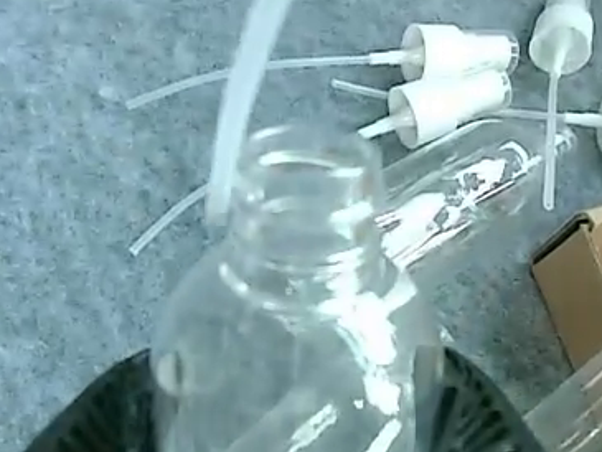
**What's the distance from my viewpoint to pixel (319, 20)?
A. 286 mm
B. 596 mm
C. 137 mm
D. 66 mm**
A

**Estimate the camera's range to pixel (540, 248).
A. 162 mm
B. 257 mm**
B

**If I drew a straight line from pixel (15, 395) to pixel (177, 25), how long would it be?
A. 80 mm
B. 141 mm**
B

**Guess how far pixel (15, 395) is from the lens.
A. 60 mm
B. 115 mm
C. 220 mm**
C

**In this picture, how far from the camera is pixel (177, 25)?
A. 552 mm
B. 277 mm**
B

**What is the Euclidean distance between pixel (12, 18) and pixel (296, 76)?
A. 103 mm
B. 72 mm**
A

